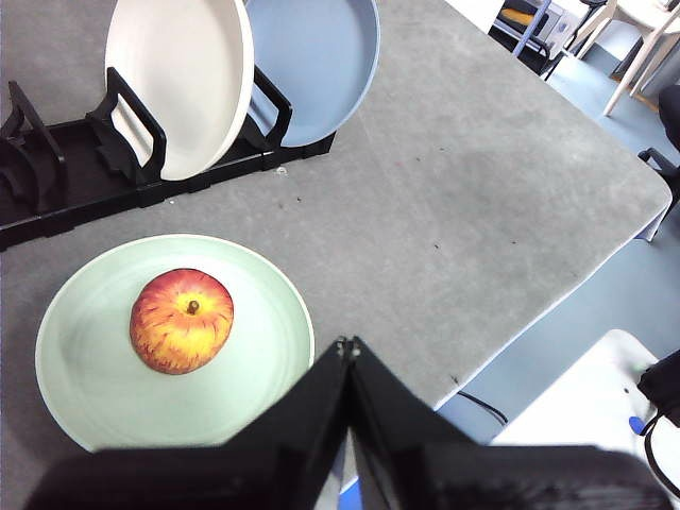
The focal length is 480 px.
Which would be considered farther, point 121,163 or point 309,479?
point 121,163

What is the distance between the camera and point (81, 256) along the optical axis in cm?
41.2

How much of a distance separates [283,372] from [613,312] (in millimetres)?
1719

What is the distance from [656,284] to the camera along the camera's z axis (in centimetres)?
195.0

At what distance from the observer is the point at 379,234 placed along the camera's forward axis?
0.537 meters

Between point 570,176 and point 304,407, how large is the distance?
74.3cm

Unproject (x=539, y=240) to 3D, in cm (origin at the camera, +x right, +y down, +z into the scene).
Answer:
(24.4, -1.9, 61.6)

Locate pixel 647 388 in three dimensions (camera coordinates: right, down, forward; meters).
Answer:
(0.311, 0.138, 0.503)

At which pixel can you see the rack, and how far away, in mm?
[64,175], 386 mm

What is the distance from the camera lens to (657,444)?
1.550ft

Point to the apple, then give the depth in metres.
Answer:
(182,321), 0.331 metres

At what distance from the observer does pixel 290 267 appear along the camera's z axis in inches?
18.59

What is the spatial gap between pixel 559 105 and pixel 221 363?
0.772 metres

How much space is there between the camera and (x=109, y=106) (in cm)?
47.3

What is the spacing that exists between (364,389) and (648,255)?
2334 millimetres

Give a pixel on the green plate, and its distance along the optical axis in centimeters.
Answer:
(86, 372), 35.3 centimeters

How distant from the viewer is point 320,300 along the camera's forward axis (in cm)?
45.9

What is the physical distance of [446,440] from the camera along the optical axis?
0.080 meters

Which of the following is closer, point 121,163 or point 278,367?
point 278,367
